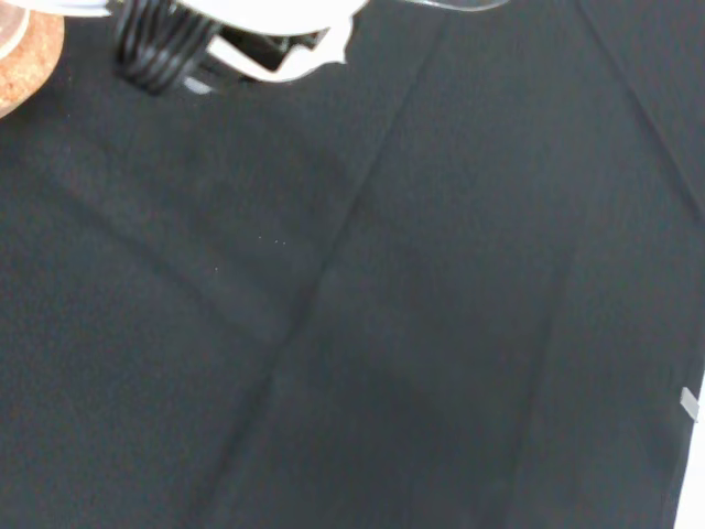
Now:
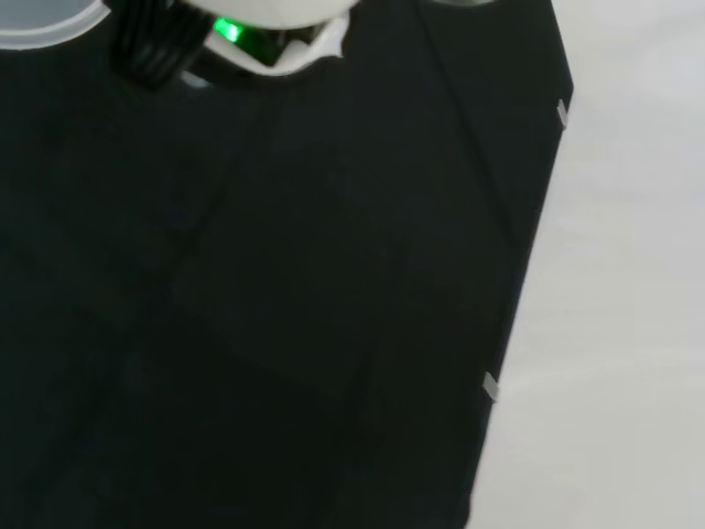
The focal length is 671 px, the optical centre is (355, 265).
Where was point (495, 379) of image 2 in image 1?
[695, 397]
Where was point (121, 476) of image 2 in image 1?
[279, 500]
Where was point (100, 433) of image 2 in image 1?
[255, 454]
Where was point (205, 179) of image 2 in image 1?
[345, 186]
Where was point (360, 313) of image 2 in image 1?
[527, 323]
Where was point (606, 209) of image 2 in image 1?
out of view
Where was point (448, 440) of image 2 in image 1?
[645, 466]
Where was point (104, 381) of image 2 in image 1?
[255, 399]
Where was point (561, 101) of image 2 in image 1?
out of view
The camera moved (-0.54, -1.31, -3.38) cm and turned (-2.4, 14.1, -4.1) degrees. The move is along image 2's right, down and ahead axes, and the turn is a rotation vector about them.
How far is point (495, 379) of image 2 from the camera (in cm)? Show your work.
Match in image 1: (695, 397)
Lens distortion: small
Corrected for the turn = (695, 397) rotated by (2.4, -14.1, 4.1) degrees = (497, 374)
Shift in y = 374 - 379 = -5 px, too small to triangulate
Depth ~ 79.8 cm
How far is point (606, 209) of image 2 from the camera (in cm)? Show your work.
Match in image 1: out of view, so can't triangulate
Depth ~ 86.9 cm
